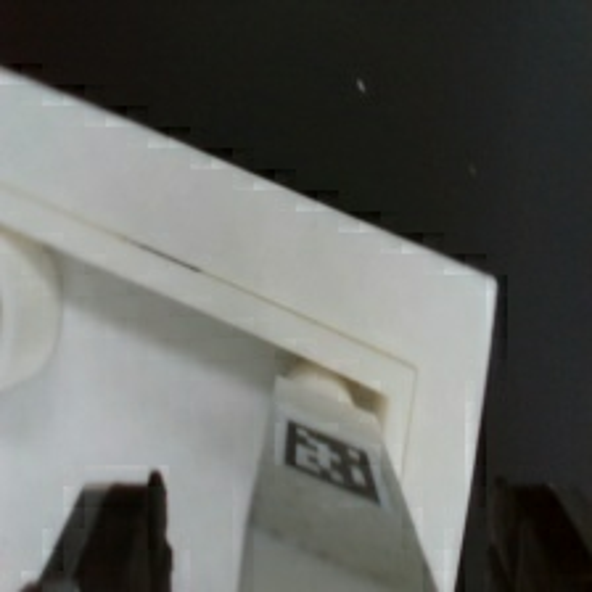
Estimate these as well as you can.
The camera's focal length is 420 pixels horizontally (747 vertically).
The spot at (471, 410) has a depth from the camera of 13 cm.
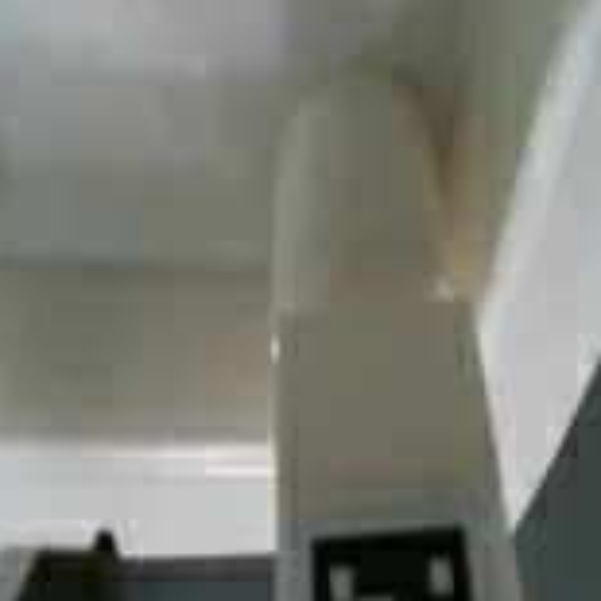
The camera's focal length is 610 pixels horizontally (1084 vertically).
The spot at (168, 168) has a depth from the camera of 12 cm.
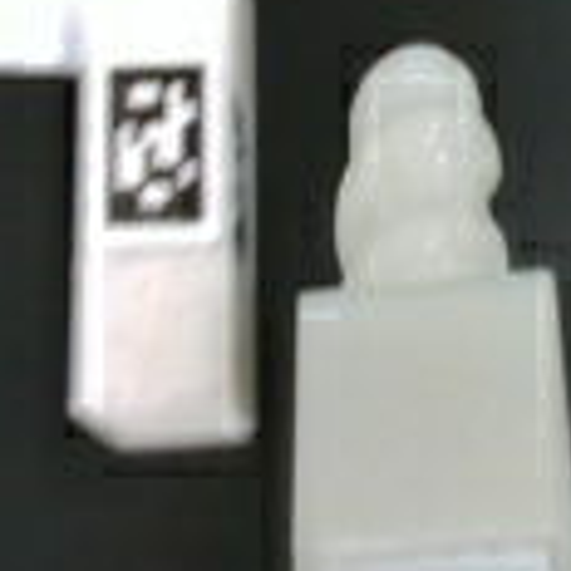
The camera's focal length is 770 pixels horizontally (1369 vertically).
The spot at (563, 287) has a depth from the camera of 17 cm.
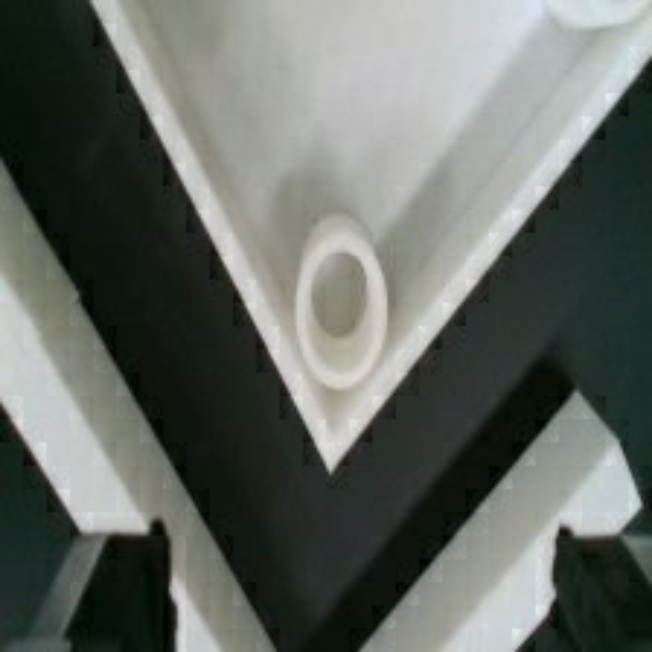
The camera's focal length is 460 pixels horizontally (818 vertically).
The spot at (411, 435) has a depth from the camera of 20 cm.
